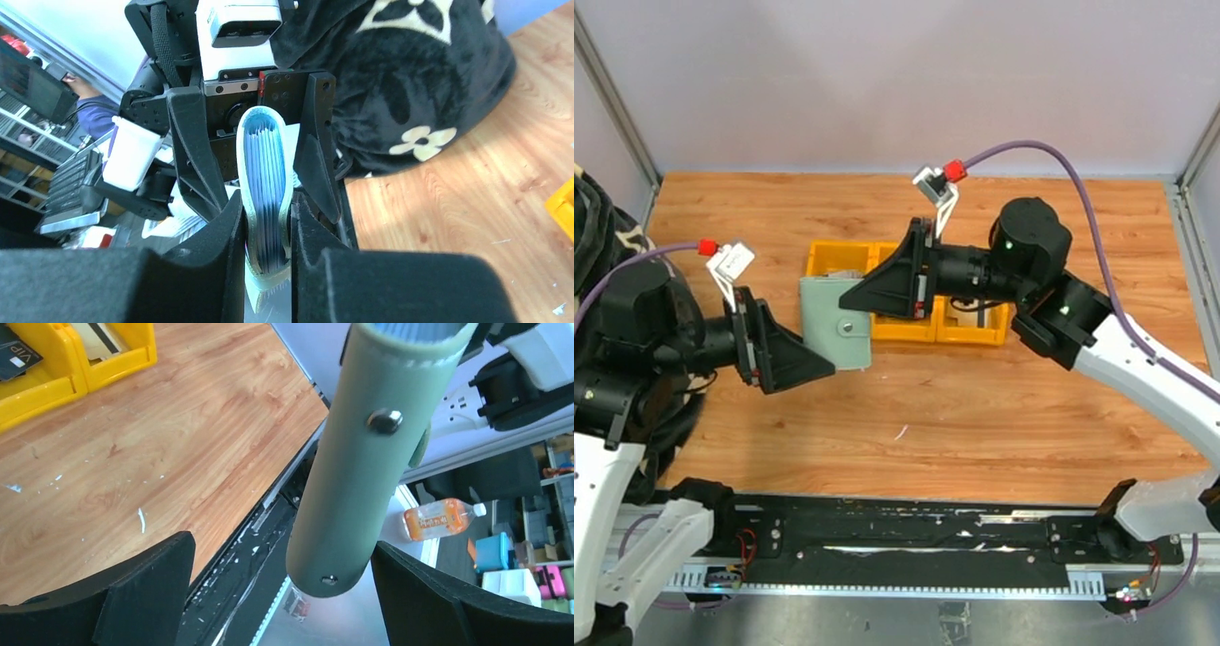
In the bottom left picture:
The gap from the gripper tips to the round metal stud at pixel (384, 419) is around 3.5 in.
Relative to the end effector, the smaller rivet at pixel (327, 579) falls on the right.
